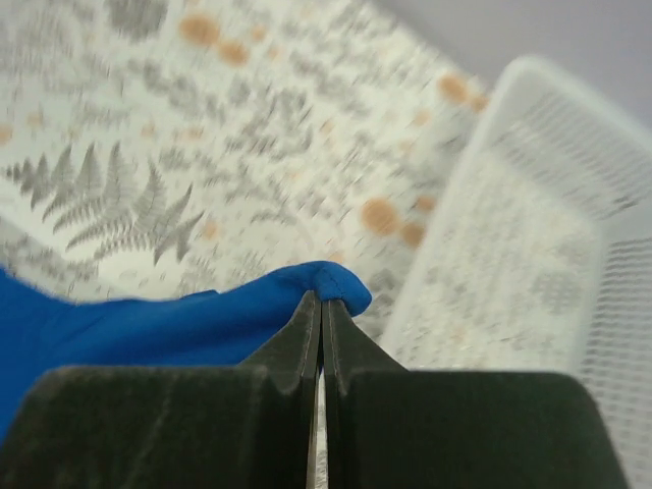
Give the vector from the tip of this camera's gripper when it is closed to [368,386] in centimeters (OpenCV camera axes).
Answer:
(0.5, -0.7, -11.5)

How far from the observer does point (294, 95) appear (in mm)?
413

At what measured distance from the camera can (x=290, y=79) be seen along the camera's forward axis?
1.368 feet

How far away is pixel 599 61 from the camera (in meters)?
0.417

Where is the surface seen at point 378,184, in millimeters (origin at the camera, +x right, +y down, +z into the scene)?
(53, -66, 411)

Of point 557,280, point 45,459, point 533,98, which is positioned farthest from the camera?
point 557,280

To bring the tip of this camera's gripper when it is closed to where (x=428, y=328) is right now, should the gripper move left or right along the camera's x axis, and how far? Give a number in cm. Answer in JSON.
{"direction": "right", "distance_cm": 9.8}

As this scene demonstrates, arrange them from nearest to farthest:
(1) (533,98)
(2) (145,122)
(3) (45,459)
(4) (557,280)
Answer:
(3) (45,459) < (2) (145,122) < (1) (533,98) < (4) (557,280)

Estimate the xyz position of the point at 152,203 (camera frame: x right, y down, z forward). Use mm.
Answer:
(-150, -39, 343)

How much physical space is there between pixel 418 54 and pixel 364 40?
0.227 feet

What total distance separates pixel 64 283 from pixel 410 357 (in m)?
0.295

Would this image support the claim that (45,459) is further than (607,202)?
No

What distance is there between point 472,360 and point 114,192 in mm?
357

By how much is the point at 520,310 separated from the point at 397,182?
183mm

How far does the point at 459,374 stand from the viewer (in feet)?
0.113

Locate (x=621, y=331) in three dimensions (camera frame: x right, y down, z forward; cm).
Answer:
(29.4, 8.2, 39.4)

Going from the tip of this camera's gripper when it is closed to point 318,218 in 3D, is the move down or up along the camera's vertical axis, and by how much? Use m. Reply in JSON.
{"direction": "up", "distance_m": 0.048}

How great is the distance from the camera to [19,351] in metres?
0.283

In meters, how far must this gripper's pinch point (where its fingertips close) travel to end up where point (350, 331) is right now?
0.048

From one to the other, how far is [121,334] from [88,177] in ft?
0.464

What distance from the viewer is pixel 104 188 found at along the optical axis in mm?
335

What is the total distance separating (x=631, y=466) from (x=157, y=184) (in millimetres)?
458

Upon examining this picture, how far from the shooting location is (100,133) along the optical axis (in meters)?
0.346

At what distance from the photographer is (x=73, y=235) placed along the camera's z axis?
0.318 metres

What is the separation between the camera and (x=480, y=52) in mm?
476
